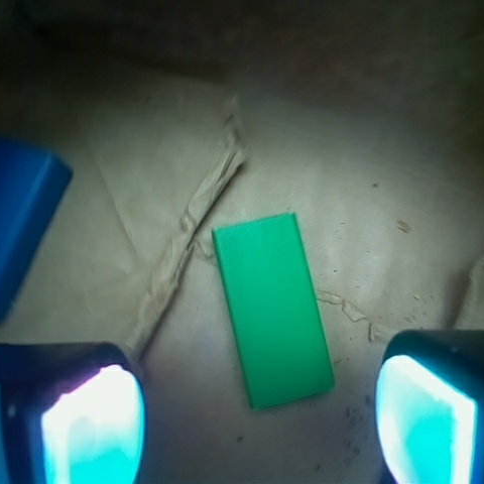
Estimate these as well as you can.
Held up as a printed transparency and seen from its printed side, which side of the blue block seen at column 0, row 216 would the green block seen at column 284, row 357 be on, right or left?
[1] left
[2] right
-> [2]
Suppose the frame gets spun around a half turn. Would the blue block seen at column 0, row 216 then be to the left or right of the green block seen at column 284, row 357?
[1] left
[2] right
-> [2]
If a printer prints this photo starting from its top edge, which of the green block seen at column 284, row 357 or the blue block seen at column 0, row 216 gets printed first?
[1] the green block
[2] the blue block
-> [2]
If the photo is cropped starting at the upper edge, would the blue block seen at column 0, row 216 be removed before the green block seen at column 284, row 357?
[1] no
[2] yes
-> [2]
